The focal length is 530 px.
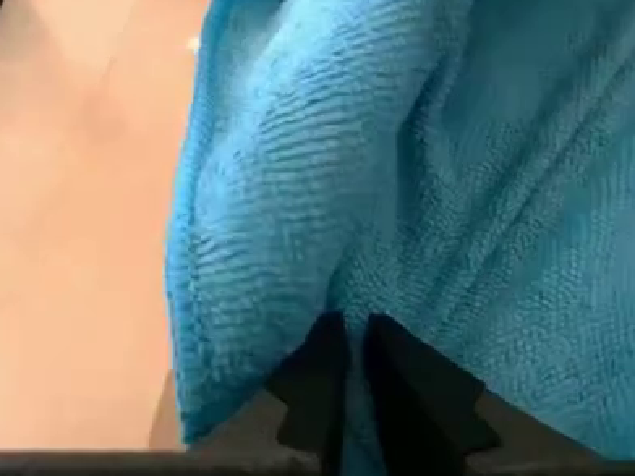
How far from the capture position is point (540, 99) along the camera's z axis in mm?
132

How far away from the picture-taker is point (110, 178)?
0.12m

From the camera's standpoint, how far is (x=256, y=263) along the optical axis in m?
0.10

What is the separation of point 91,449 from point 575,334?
0.10 metres

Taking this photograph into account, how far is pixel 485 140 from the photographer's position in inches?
4.98

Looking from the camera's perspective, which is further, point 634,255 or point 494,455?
point 634,255

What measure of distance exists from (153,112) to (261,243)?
53mm

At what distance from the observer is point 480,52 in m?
0.14

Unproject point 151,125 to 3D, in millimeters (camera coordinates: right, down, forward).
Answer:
(-41, -27, 128)

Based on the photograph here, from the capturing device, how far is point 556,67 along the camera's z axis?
13.6 centimetres

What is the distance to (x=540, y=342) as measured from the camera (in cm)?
10.9

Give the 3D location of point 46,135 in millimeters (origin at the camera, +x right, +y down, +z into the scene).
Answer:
(-68, -26, 129)

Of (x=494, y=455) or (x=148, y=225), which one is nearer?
(x=494, y=455)

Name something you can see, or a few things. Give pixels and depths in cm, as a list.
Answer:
- microfiber cloth (483, 199): 12.0 cm

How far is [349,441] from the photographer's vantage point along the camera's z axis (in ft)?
0.30

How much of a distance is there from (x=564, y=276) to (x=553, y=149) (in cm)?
3.1

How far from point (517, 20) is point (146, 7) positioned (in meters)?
0.10

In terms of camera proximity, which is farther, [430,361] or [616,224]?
[616,224]
